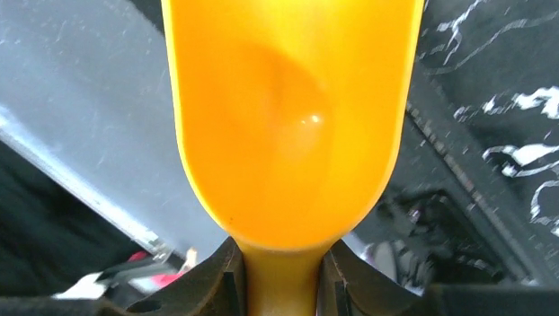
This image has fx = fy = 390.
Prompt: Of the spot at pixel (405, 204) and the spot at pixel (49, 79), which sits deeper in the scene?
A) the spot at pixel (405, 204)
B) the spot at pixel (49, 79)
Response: B)

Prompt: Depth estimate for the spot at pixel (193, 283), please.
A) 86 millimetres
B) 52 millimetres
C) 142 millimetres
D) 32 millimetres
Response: A)

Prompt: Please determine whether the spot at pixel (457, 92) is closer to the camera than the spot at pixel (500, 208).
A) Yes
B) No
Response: A)

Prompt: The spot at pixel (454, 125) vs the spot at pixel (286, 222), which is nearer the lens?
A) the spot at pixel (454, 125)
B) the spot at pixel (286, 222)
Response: B)

